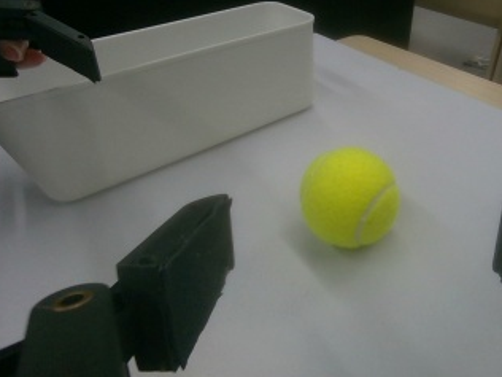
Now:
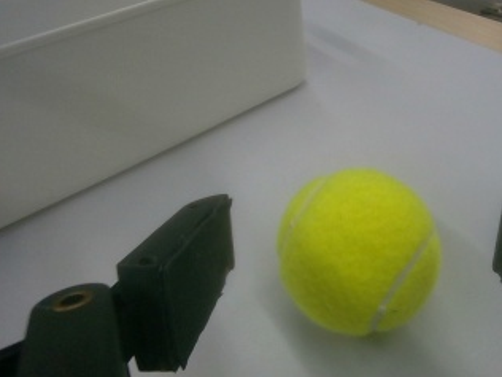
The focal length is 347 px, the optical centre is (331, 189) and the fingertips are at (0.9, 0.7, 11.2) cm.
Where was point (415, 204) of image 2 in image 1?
[383, 165]
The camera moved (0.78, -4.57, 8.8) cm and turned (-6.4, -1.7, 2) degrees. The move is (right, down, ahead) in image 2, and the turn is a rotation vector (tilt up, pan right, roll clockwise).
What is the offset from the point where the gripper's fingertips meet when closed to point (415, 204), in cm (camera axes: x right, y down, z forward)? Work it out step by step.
Match in image 1: (383, 165)
Lens distortion: small
Without the rotation = (383, 165) rotated by (6.4, 1.7, -2) degrees = (393, 123)
Parallax in y = 123 - 204 = -81 px
Pixels from centre = 123 - 189 = -66 px
Depth = (focal length * move down - pixels from centre * move ahead) / parallax = (347 * (-4.57) - (-66) * 8.8) / (-81) = (-1585.79 - (-580.8)) / (-81) = -1004.99 / (-81) = 12.4 cm
Right of the camera = (x - centre x) * depth / focal length = (415 - 331) * 12.4 / 347 = 3.0 cm
Down from the camera = (y - centre y) * depth / focal length = (204 - 189) * 12.4 / 347 = 0.5 cm
From the fingertips = (right, down, depth) - fingertips = (3.0, 0.5, 12.4) - (0.9, 0.7, 11.2) = (2.1, -0.2, 1.2) cm
Is that point where the fingertips would close? maybe
